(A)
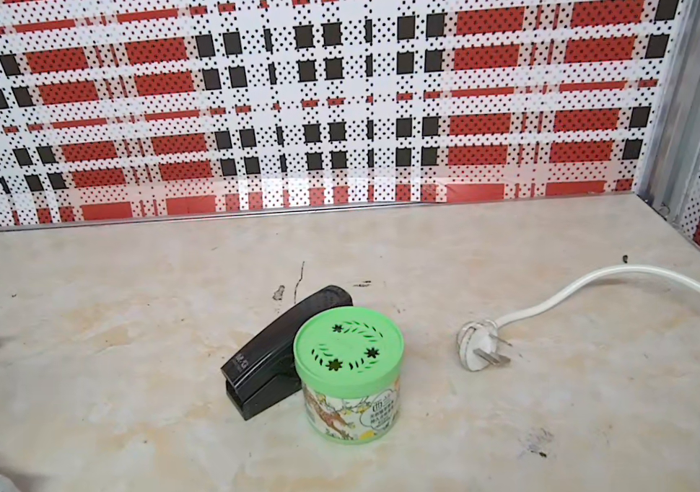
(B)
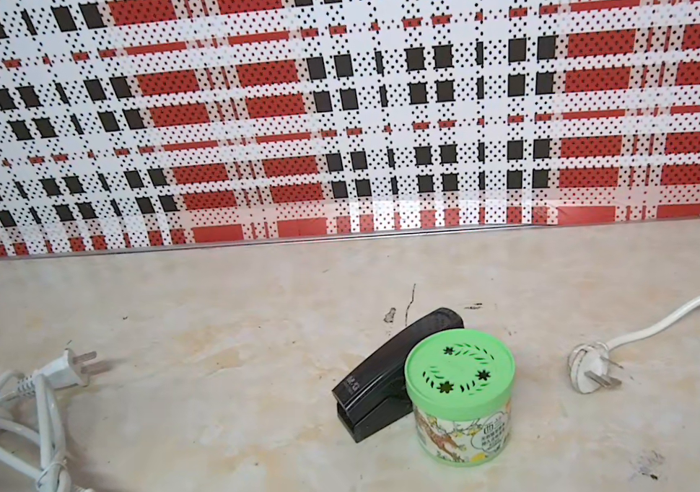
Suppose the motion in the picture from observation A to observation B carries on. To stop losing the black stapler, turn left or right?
Right.
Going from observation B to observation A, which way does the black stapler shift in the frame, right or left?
Left.
